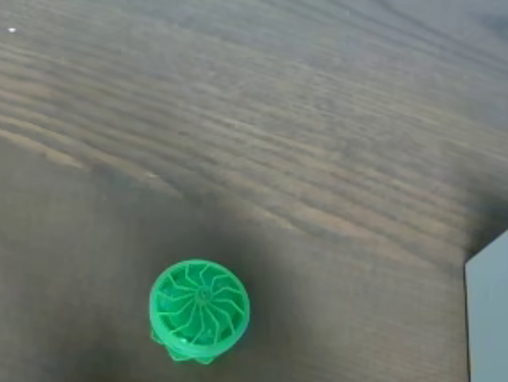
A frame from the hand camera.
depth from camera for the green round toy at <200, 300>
295 mm.
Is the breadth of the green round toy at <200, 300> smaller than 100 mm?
yes
